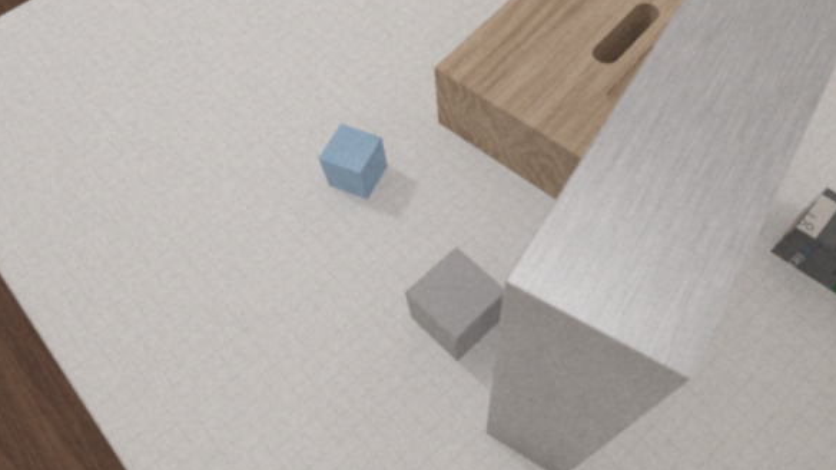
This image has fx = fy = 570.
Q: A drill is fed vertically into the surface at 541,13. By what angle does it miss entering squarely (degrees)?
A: ~0°.
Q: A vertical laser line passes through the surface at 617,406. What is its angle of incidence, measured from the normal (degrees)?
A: ~90°.
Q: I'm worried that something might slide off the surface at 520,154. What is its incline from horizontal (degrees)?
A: ~90°.
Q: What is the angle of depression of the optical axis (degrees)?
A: ~60°.
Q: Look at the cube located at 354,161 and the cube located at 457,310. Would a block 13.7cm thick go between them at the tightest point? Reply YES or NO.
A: NO.
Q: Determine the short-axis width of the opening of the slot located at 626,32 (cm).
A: ~1.6cm.
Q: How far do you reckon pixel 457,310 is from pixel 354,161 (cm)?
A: ~11.4cm.
